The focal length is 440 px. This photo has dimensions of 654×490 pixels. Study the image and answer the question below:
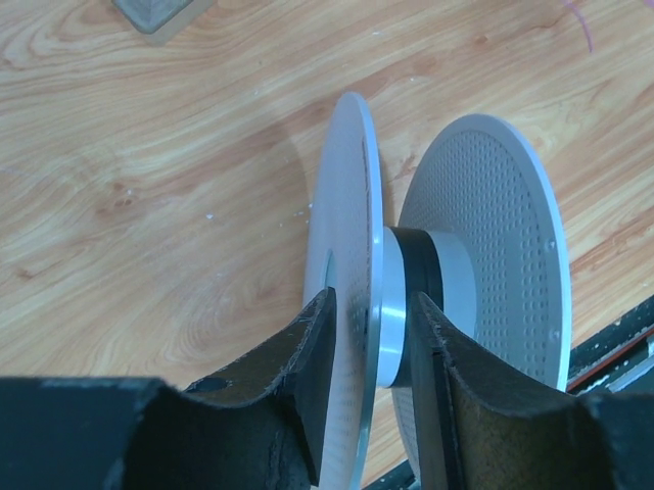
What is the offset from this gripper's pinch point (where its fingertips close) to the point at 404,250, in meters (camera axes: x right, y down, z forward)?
(0.017, -0.017, 0.033)

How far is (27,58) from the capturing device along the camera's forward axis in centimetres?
28.5

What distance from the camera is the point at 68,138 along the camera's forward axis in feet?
0.957

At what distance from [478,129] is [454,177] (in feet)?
0.086

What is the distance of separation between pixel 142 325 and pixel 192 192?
0.309 feet

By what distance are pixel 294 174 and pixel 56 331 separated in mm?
183

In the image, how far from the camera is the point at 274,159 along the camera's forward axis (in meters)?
0.309

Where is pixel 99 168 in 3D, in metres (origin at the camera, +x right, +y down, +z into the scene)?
(-0.143, -0.048, 0.295)

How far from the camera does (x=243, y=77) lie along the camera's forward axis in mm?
302

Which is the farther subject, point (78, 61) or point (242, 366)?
point (78, 61)

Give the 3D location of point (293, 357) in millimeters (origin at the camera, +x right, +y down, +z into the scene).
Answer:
(-6, 22, 88)

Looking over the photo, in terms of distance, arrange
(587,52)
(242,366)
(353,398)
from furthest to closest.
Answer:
(587,52), (353,398), (242,366)

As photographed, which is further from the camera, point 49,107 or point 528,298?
point 49,107

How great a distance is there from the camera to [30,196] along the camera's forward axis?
0.292 m

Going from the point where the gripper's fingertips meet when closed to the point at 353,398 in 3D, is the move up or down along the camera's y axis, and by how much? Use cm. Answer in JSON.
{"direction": "down", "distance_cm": 2.7}

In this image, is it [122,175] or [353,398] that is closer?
[353,398]

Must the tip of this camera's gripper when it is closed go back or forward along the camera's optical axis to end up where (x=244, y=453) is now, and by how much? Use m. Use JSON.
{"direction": "back", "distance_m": 0.096}

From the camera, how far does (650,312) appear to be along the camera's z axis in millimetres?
367

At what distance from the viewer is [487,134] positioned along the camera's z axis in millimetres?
176

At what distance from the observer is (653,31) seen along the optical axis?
0.339m

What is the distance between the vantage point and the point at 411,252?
181 millimetres

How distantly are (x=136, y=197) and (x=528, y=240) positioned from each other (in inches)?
9.70

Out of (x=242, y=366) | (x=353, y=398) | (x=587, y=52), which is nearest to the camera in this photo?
(x=242, y=366)

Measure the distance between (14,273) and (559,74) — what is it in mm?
408

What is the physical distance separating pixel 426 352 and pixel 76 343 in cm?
27.9

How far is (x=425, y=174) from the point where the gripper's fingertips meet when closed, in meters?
0.108

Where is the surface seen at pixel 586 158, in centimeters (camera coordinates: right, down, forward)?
(21.2, -7.1, 34.0)
